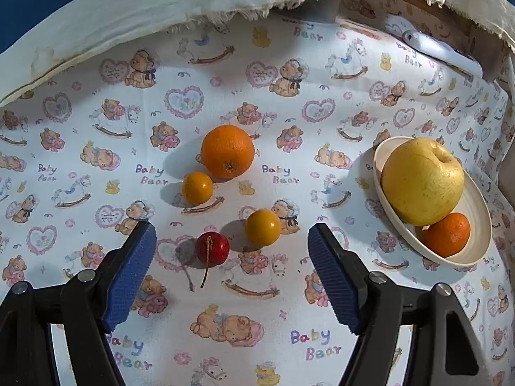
[request] Which way must the camera pan, left or right, for the pear to arrive at the middle of the frame?
[reply] right
[request] If someone pokes the right side of the pear from the camera's perspective, does it slide farther or closer with respect to the orange located at (227, 151)?
[reply] closer
